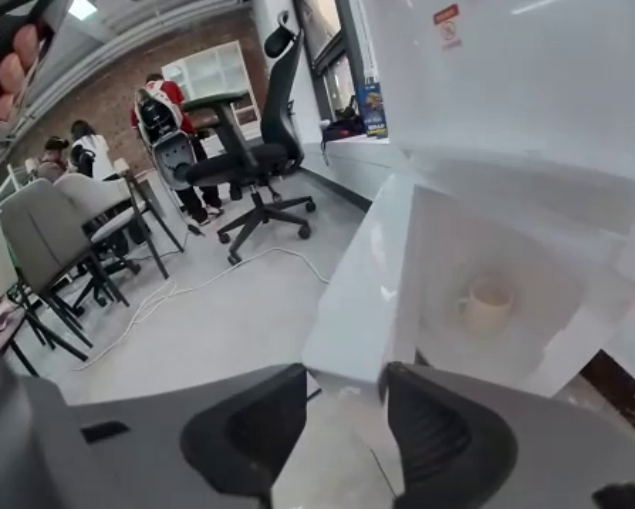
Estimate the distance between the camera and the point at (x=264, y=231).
1.34m
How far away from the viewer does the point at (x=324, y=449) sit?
0.32m
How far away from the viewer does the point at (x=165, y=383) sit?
0.58m
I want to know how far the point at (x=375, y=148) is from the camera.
0.80m
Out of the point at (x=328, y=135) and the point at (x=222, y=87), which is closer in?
the point at (x=328, y=135)
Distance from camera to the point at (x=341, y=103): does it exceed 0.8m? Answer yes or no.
yes
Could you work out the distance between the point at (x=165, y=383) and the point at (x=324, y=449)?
0.58m
